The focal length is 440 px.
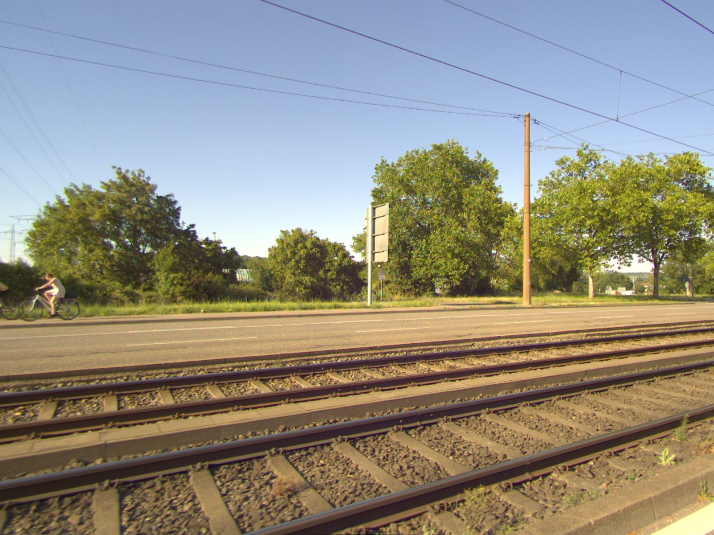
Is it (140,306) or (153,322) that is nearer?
(153,322)

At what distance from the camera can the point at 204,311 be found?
61.1 ft

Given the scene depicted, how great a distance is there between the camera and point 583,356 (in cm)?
883

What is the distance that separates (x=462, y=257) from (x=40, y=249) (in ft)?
112

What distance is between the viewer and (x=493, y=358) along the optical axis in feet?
29.4

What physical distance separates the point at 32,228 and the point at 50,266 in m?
3.52

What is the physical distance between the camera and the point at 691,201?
124 ft

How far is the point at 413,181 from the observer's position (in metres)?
45.8

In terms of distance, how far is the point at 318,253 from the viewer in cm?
3125

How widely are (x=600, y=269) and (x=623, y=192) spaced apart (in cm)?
620

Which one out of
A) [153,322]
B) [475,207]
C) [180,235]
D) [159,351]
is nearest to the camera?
[159,351]

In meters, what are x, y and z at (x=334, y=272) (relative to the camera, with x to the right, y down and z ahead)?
(-2.57, 0.56, 51.45)

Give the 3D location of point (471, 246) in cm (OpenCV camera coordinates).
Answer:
(1148, -201, 4391)

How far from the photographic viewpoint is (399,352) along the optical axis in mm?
9205

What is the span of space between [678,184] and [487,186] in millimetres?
16095

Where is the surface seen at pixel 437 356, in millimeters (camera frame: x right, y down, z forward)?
(1659, 1755, 8945)

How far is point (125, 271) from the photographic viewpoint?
26052 mm

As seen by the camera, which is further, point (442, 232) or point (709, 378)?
point (442, 232)

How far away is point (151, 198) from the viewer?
31.4m

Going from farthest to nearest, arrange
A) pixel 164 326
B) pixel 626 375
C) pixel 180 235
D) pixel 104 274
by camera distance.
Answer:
1. pixel 180 235
2. pixel 104 274
3. pixel 164 326
4. pixel 626 375

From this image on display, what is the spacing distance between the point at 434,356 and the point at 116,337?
7869 mm

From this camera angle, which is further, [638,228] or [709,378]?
[638,228]

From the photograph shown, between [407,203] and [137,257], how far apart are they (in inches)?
1085
